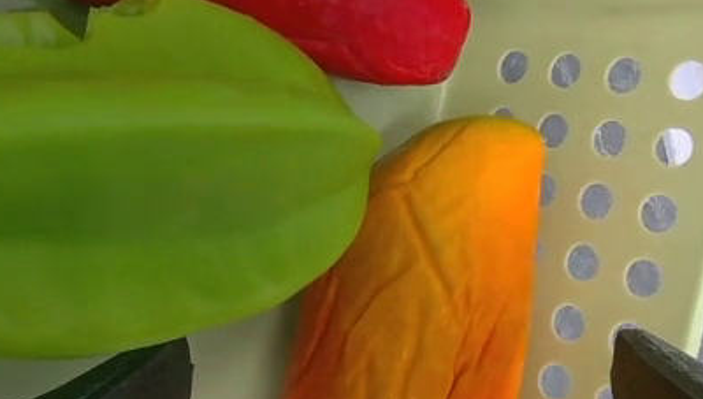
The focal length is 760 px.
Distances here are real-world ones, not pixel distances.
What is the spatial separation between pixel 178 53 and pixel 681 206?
0.108 meters

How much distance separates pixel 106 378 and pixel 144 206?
0.027 meters

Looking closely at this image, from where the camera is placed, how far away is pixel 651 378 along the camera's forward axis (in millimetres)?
120

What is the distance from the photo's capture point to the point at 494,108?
19.6cm

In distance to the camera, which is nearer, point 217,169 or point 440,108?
point 217,169

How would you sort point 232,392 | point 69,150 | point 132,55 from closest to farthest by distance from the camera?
point 69,150 → point 132,55 → point 232,392

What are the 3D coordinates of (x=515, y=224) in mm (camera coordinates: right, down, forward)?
(35, 5, 161)

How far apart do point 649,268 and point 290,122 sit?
93 mm

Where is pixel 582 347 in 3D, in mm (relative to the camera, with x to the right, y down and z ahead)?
(55, 35, 173)

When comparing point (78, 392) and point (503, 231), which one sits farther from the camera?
point (503, 231)

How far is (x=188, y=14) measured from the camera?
0.424ft

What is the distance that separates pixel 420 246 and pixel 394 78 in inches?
1.48

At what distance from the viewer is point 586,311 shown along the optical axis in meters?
0.174

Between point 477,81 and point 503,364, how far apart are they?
0.255 feet

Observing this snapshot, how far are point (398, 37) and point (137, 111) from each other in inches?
2.88

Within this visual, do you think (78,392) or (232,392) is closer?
(78,392)

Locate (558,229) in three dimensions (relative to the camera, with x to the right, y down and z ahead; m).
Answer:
(0.050, 0.007, 0.181)

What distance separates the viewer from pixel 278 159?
11.8cm

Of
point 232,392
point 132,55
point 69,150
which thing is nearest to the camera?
point 69,150

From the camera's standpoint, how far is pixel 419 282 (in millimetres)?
155

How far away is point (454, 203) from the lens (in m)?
0.157

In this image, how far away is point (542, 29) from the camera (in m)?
0.187

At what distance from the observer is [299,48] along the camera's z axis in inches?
5.98
